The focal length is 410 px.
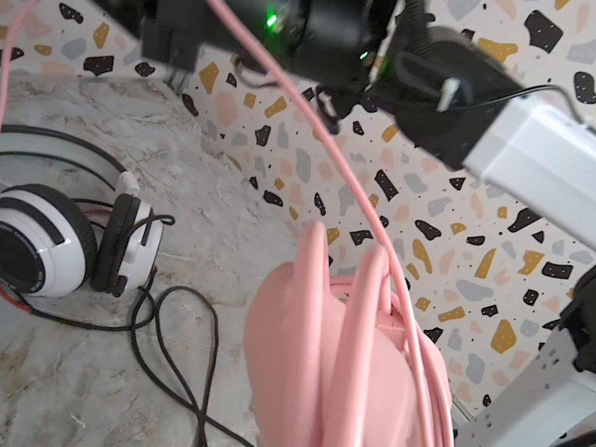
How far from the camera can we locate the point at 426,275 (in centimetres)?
76.4

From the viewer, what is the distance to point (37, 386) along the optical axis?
1.192 feet

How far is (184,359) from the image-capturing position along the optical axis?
18.47 inches

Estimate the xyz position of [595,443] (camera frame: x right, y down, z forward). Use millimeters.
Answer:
(551, 380, 677)

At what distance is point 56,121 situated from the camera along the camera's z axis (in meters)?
0.594

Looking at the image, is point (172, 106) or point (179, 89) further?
point (179, 89)

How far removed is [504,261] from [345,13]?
58.9cm

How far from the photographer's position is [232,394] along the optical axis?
0.477 metres

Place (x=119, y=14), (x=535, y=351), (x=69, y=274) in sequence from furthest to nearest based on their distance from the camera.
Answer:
1. (x=535, y=351)
2. (x=69, y=274)
3. (x=119, y=14)

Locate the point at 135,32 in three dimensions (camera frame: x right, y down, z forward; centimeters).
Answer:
(-8.7, -9.4, 24.2)

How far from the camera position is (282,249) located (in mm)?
723

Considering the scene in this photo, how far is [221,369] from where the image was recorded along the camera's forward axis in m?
0.490

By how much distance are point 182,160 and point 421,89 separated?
1.762 feet

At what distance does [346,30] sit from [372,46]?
19mm

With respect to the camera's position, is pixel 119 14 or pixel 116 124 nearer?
pixel 119 14

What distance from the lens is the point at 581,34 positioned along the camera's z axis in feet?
1.978

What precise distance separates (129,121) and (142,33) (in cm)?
50.4

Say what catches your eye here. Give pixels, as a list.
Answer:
- pink cable (429, 406)
